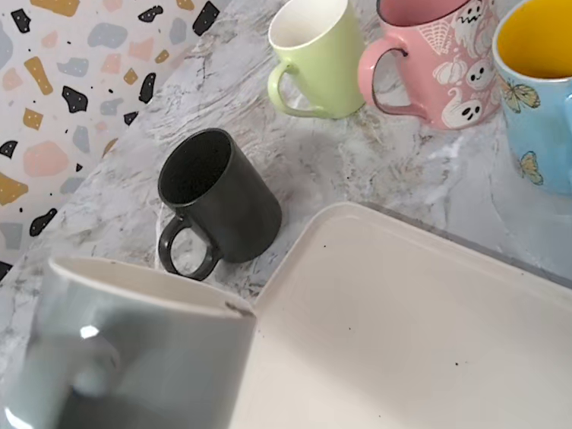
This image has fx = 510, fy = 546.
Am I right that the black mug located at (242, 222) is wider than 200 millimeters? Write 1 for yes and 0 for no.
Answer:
0
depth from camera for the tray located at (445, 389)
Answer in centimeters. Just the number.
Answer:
34.7
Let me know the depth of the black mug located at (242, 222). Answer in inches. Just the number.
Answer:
18.1
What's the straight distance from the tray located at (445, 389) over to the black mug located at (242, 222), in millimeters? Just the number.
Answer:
212
